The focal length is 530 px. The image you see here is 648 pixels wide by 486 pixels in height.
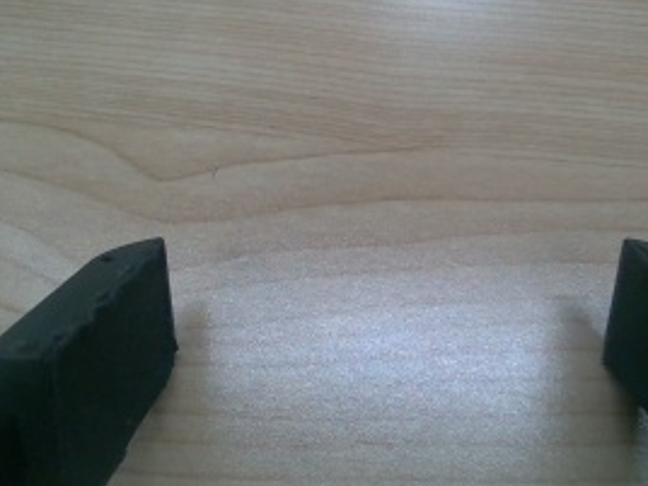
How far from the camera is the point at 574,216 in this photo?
11.4 centimetres

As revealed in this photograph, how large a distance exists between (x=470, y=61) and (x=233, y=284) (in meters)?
0.09

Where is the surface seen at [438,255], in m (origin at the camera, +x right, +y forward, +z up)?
(0.025, 0.111, -0.003)

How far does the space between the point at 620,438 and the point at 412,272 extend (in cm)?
4.9

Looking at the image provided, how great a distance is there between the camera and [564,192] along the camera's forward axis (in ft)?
0.39

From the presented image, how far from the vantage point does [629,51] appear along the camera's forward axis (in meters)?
0.14

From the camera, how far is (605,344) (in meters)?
0.10

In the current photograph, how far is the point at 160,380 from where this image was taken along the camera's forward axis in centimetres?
9.4

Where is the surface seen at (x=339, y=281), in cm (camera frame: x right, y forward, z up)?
(0.3, 10.9, -0.8)

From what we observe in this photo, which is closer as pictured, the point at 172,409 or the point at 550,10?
the point at 172,409

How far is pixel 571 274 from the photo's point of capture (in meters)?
0.11

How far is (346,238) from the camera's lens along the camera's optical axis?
0.374 ft

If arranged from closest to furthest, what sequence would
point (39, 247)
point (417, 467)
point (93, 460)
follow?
point (93, 460), point (417, 467), point (39, 247)

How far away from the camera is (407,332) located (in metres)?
0.10

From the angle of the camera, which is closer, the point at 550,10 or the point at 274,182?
the point at 274,182

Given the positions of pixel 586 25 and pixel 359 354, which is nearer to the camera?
pixel 359 354

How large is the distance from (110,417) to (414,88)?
4.00 inches

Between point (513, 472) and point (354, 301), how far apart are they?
0.140 ft

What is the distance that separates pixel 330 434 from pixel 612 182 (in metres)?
0.09

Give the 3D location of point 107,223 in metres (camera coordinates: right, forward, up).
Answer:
(-0.048, 0.117, 0.004)

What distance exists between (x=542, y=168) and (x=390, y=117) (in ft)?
0.12

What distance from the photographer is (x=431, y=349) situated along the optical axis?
0.10 meters

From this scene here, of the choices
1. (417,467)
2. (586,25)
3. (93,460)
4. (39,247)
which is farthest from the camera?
(586,25)
